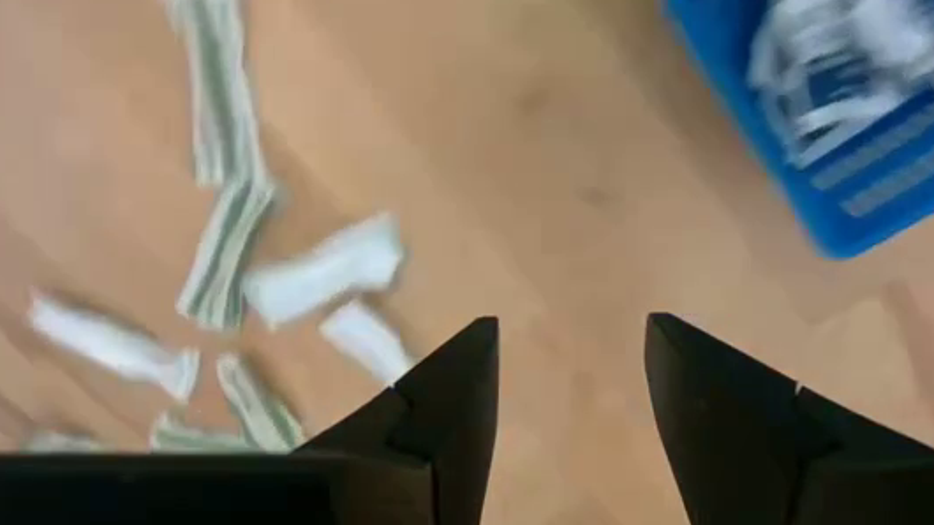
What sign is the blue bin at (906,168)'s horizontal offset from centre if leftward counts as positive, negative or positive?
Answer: negative
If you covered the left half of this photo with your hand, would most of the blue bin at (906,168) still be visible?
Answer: yes
